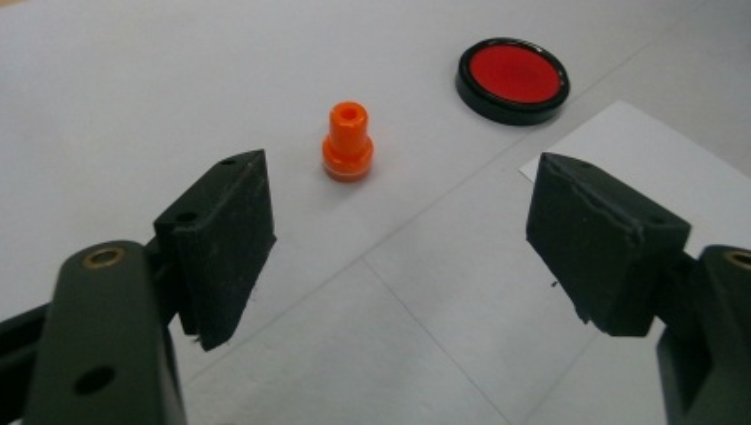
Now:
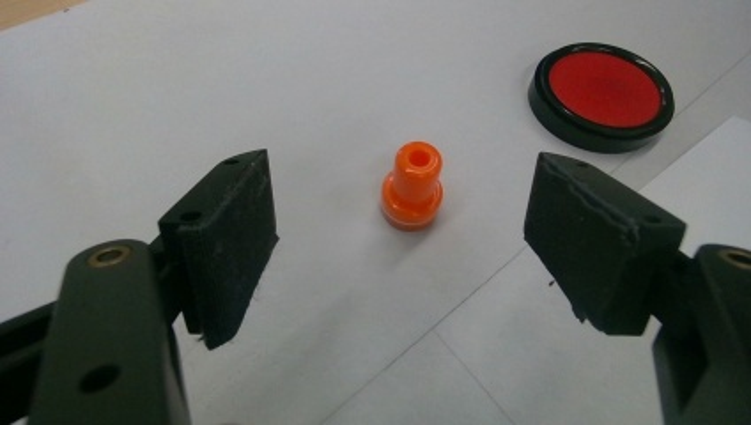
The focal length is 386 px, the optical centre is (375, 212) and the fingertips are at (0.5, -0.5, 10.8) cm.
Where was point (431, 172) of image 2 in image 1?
[359, 124]
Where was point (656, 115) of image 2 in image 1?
[555, 93]
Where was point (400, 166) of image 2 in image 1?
[334, 121]
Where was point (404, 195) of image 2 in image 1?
[339, 148]
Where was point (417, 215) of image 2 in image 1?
[351, 165]
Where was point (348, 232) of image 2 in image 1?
[293, 184]
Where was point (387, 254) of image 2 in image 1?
[326, 201]
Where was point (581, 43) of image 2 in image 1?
[495, 38]
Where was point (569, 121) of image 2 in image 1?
[487, 99]
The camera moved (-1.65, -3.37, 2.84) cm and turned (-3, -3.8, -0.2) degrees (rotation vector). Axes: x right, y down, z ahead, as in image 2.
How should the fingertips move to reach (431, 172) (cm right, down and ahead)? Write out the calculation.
Same point in image 1: (359, 124)
Lens distortion: small
Without the rotation = (359, 124) rotated by (3, 3.8, 0.2) degrees = (385, 102)
Disparity in y = 102 - 172 = -70 px
Pixels from centre = 102 - 212 = -110 px
Depth = (focal length * move down - pixels from centre * move ahead) / disparity = (386 * (-3.37) - (-110) * 2.84) / (-70) = (-1300.82 - (-312.4)) / (-70) = -988.42 / (-70) = 14.1 cm
Right of the camera = (x - centre x) * depth / focal length = (431 - 375) * 14.1 / 386 = 2.0 cm
Down from the camera = (y - centre y) * depth / focal length = (172 - 212) * 14.1 / 386 = -1.5 cm
Offset = (right, down, depth) - fingertips = (2.0, -1.5, 14.1) - (0.5, -0.5, 10.8) = (1.5, -1.0, 3.3) cm
Is that point where the fingertips would close? no
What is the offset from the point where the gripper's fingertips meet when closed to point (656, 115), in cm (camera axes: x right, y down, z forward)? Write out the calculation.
Same point in image 1: (555, 93)
Lens distortion: small
Without the rotation = (555, 93) rotated by (3, 3.8, 0.2) degrees = (591, 67)
Disparity in x = 591 - 656 = -65 px
Pixels from centre = 591 - 375 = 216 px
Depth = (focal length * move right - pixels from centre * move ahead) / disparity = (386 * (-1.65) - 216 * 2.84) / (-65) = (-636.9 - 613.44) / (-65) = -1250.34 / (-65) = 19.2 cm
Right of the camera = (x - centre x) * depth / focal length = (656 - 375) * 19.2 / 386 = 14.0 cm
Down from the camera = (y - centre y) * depth / focal length = (115 - 212) * 19.2 / 386 = -4.8 cm
Offset = (right, down, depth) - fingertips = (14.0, -4.8, 19.2) - (0.5, -0.5, 10.8) = (13.5, -4.3, 8.4) cm
Is that point where the fingertips would close? no
